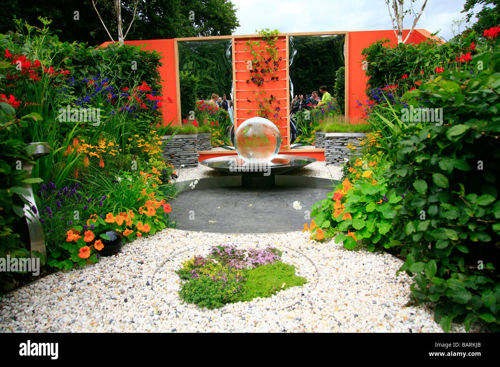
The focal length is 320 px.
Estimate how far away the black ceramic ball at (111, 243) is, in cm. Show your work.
Opposite edges: (110, 230), (110, 256)
Real span: about 22.9 cm
Span in pixels = 256 - 230 = 26 px
Depth = focal length * real span / span in pixels = 320 * 22.9 / 26 = 281.8 cm
